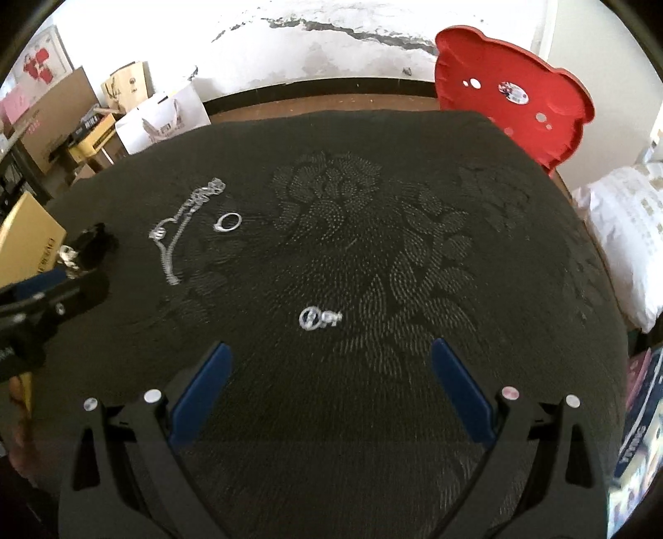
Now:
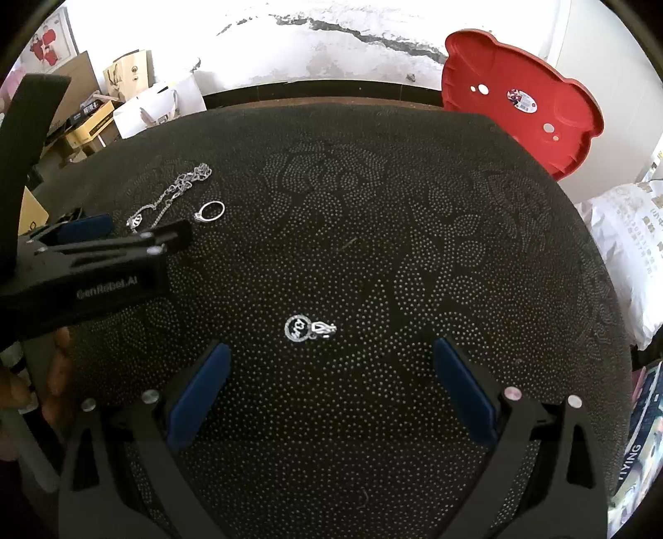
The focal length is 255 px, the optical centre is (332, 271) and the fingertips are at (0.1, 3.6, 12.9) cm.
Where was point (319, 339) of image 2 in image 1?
[328, 327]
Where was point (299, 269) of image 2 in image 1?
[309, 269]
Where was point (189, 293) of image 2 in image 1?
[215, 294]
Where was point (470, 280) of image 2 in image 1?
[457, 270]
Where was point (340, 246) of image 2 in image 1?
[343, 247]
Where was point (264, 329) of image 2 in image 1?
[282, 321]
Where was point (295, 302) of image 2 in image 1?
[307, 297]
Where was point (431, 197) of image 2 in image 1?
[422, 198]
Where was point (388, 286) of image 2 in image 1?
[385, 279]
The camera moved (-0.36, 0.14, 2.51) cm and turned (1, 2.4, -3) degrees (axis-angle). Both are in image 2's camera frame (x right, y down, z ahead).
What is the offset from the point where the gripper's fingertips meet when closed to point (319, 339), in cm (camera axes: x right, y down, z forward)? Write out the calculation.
Same point in image 1: (328, 327)
Lens distortion: small
Without the rotation = (328, 327) rotated by (-1, -2.4, 3) degrees = (314, 331)
Disparity in y = 331 − 339 = -8 px, too small to triangulate
Depth ≈ 11.7 cm
Right of the camera = (x − centre x) × depth ÷ focal length = (319 − 332) × 11.7 ÷ 255 = -0.6 cm
Down from the camera = (y − centre y) × depth ÷ focal length = (339 − 271) × 11.7 ÷ 255 = 3.1 cm
Offset = (right, down, depth) − fingertips = (-0.6, 3.1, 11.7) − (0.1, 3.6, 12.9) = (-0.7, -0.5, -1.2) cm
Would closing now pinch that exact spot? yes
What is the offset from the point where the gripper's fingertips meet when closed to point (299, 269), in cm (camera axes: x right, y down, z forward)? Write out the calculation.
Same point in image 1: (309, 269)
Lens distortion: small
Without the rotation = (309, 269) rotated by (-1, -2.4, 3) degrees = (298, 272)
Disparity in y = 272 − 269 = 3 px, too small to triangulate
Depth ≈ 13.5 cm
Right of the camera = (x − centre x) × depth ÷ focal length = (299 − 332) × 13.5 ÷ 255 = -1.7 cm
Down from the camera = (y − centre y) × depth ÷ focal length = (269 − 271) × 13.5 ÷ 255 = -0.1 cm
Offset = (right, down, depth) − fingertips = (-1.7, -0.1, 13.5) − (0.1, 3.6, 12.9) = (-1.8, -3.7, 0.6) cm
Would closing now pinch that exact spot? no
